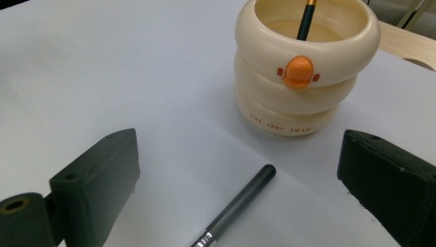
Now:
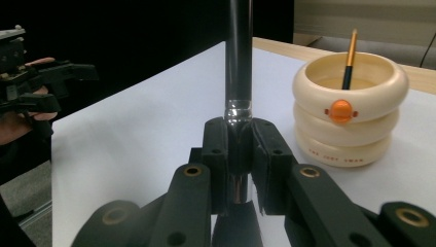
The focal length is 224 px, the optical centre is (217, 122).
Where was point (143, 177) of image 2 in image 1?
[23, 151]
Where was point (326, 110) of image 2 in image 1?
[279, 70]
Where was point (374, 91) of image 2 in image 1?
[344, 46]
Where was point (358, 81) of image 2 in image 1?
[316, 29]
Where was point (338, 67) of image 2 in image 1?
[296, 5]
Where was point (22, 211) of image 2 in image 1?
out of view
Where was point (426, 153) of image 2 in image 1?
[367, 119]
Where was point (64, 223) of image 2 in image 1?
out of view
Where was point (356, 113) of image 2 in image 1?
[317, 77]
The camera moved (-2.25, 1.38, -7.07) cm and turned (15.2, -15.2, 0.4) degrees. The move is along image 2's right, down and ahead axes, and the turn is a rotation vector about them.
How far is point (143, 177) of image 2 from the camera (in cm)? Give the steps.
In image 1: (23, 151)
Lens distortion: small
Without the rotation = (23, 151) rotated by (-15.2, 15.2, -0.4) degrees = (101, 206)
Parallax in x = 101 − 143 = -42 px
Pixels from centre = 101 − 217 = -116 px
Depth = (focal length × move right − pixels from centre × move ahead) / parallax = (224 × (-2.25) − (-116) × (-7.07)) / (-42) = (-504 − 820.12) / (-42) = -1324.12 / (-42) = 31.5 cm
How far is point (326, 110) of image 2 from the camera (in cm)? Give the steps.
In image 1: (279, 70)
Lens distortion: small
Without the rotation = (279, 70) rotated by (-15.2, 15.2, -0.4) degrees = (347, 128)
Parallax in x = 347 − 326 = 21 px
Pixels from centre = 347 − 217 = 130 px
Depth = (focal length × move right − pixels from centre × move ahead) / parallax = (224 × (-2.25) − 130 × (-7.07)) / 21 = (-504 − (-919.1)) / 21 = 415.1 / 21 = 19.8 cm
